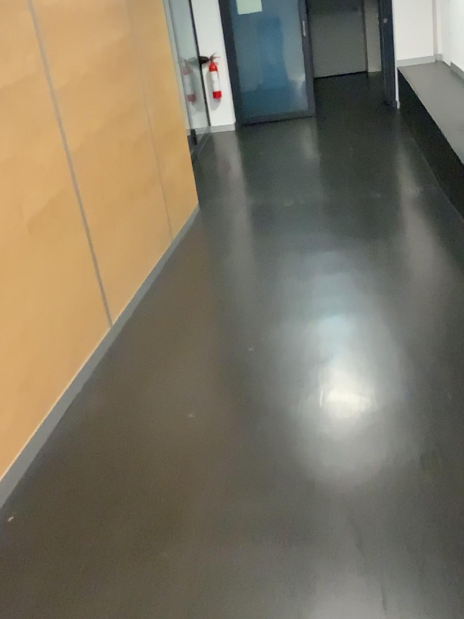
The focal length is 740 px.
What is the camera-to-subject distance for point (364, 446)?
253 centimetres

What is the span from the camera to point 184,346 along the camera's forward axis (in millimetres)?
3582

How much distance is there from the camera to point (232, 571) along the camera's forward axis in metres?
2.04

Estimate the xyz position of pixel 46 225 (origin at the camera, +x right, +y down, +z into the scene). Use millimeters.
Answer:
(-773, -349, 3085)

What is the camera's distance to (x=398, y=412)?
2.70 meters

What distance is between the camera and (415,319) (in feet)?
11.5

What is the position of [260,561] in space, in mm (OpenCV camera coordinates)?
(80, 704, 2064)

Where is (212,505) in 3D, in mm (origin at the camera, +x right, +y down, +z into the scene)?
(-63, 625, 2349)

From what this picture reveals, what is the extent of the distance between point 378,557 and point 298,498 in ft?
1.23

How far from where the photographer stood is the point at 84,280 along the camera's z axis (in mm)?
3505

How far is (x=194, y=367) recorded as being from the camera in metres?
3.35

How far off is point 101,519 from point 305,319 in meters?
1.66

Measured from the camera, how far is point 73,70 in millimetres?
3553

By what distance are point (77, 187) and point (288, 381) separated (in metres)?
1.37

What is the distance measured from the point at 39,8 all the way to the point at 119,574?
2.38 meters

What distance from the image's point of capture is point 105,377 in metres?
3.36
